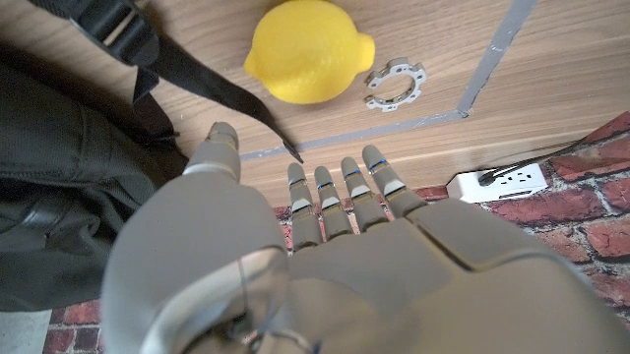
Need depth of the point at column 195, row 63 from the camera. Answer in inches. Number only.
7.2
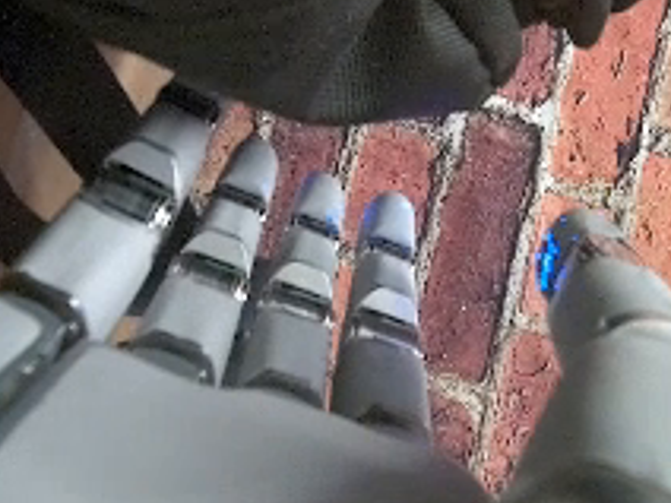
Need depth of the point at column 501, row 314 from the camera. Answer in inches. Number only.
20.6
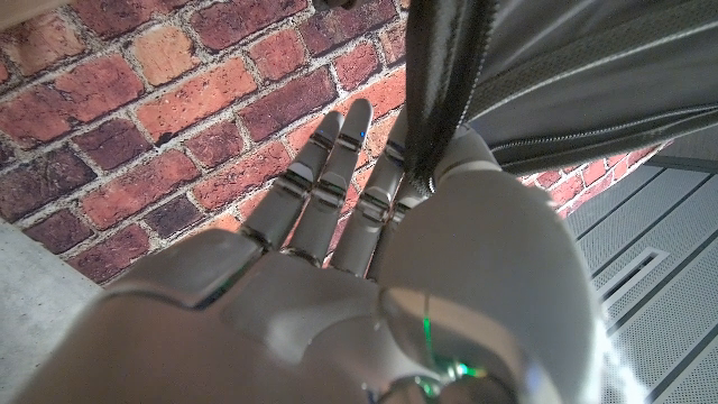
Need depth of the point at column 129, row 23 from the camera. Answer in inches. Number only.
14.4
